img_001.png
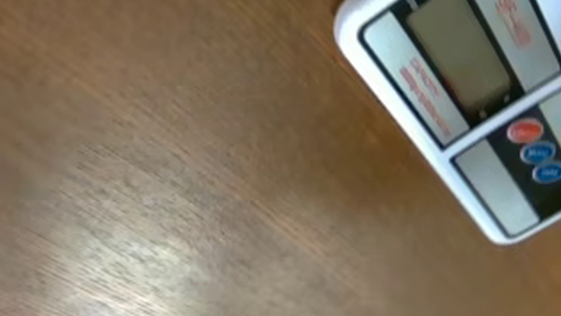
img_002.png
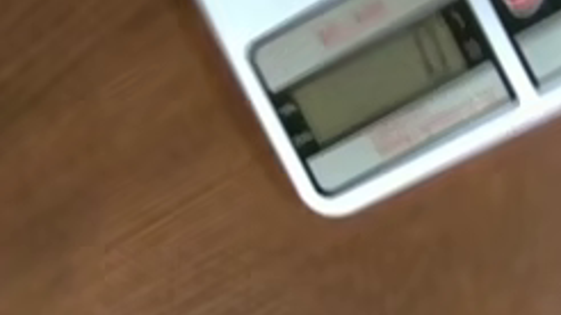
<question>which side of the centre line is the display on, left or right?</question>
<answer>right</answer>
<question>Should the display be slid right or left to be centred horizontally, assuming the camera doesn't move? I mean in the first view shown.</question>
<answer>left</answer>
